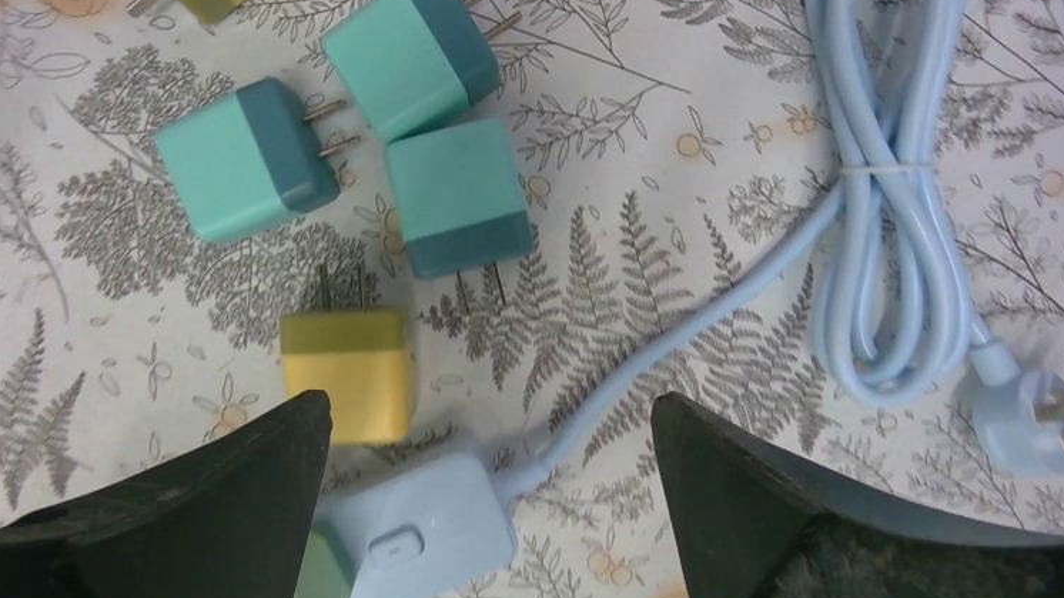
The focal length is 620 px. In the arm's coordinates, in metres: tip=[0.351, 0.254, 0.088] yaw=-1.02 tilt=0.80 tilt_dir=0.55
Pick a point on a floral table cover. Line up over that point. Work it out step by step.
Floral table cover: pixel (82, 324)
Going straight down, the gripper lands at: (493, 360)
Gap right in the image ≈ -0.153 m
Gap up in the image ≈ 0.014 m
Image right, in the arm's axes = (cos(yaw), sin(yaw)) = (cos(-1.02), sin(-1.02)) = (0.523, -0.852)
Image up, in the arm's axes = (-sin(yaw), cos(yaw)) = (0.852, 0.523)
Move = gap right * image right + gap up * image up = -0.153 * (0.523, -0.852) + 0.014 * (0.852, 0.523) = (-0.068, 0.138) m
Target = tip + move = (0.351, 0.254) + (-0.068, 0.138) = (0.283, 0.392) m
Length of the move = sqrt((-0.068)^2 + 0.138^2) = 0.154 m
Lined up before moving (within 0.02 m)? 0.154 >= 0.02, so no
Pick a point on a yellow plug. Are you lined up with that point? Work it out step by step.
Yellow plug: pixel (347, 360)
Going straight down, the gripper lands at: (493, 360)
Gap right in the image ≈ -0.047 m
Gap up in the image ≈ 0.003 m
Image right, in the arm's axes = (cos(yaw), sin(yaw)) = (cos(-1.02), sin(-1.02)) = (0.523, -0.852)
Image up, in the arm's axes = (-sin(yaw), cos(yaw)) = (0.852, 0.523)
Move = gap right * image right + gap up * image up = -0.047 * (0.523, -0.852) + 0.003 * (0.852, 0.523) = (-0.022, 0.042) m
Target = tip + move = (0.351, 0.254) + (-0.022, 0.042) = (0.329, 0.296) m
Length of the move = sqrt((-0.022)^2 + 0.042^2) = 0.047 m
Lined up (within 0.02 m)? 0.047 >= 0.02, so no
